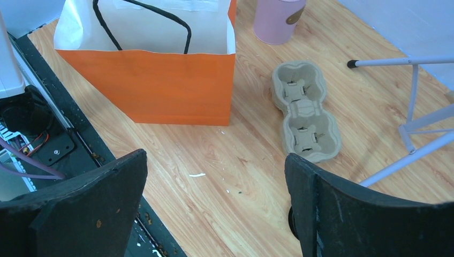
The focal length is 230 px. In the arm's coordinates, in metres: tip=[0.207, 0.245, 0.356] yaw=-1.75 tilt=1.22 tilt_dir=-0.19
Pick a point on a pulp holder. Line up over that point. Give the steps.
Pulp holder: at (309, 130)
Going straight down, the gripper lands at: (217, 191)
Error right in the image ~ 0.191 m
Error up in the image ~ 0.121 m
Image right, in the arm's axes = (cos(yaw), sin(yaw)) = (cos(-1.75), sin(-1.75)) = (-0.178, -0.984)
Image up, in the arm's axes = (-sin(yaw), cos(yaw)) = (0.984, -0.178)
Move = error right * image right + error up * image up = 0.191 * (-0.178, -0.984) + 0.121 * (0.984, -0.178) = (0.085, -0.209) m
Target = tip + move = (0.207, 0.245) + (0.085, -0.209) = (0.292, 0.036) m
Distance to move = sqrt(0.085**2 + (-0.209)**2) = 0.226 m
Lined up before the move (within 0.02 m)? 0.226 >= 0.02, so no
